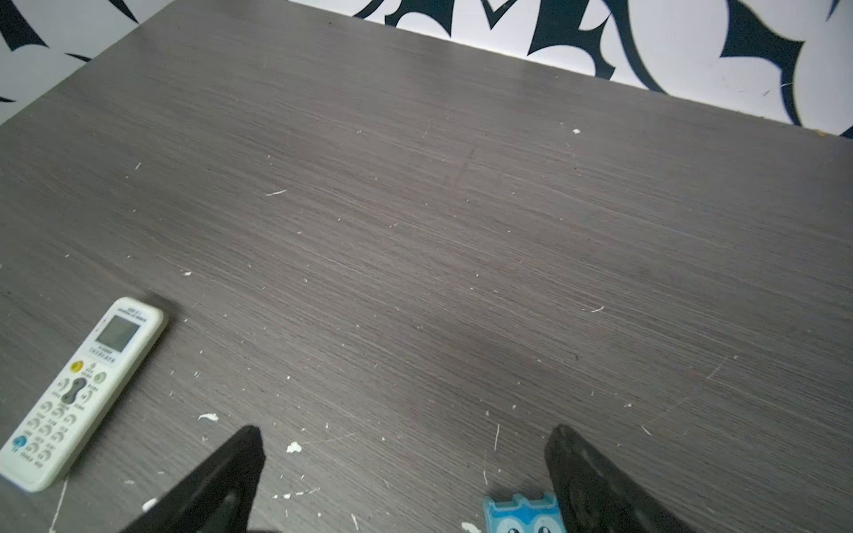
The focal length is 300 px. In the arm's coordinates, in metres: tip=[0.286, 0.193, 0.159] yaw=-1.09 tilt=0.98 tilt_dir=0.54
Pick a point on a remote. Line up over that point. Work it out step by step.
Remote: pixel (78, 391)
Going straight down, the gripper lands at: (422, 444)
Offset right in the image ≈ -0.265 m
Offset up in the image ≈ 0.035 m
Image right, in the arm's axes = (cos(yaw), sin(yaw)) = (cos(-1.09), sin(-1.09)) = (0.462, -0.887)
Image up, in the arm's axes = (-sin(yaw), cos(yaw)) = (0.887, 0.462)
Move = offset right · image right + offset up · image up = -0.265 · (0.462, -0.887) + 0.035 · (0.887, 0.462) = (-0.091, 0.251) m
New position = tip + move = (0.286, 0.193) + (-0.091, 0.251) = (0.195, 0.444) m
Length of the move = √((-0.091)² + 0.251²) = 0.267 m
Lined up before moving (within 0.02 m)? 0.267 ≥ 0.02, so no
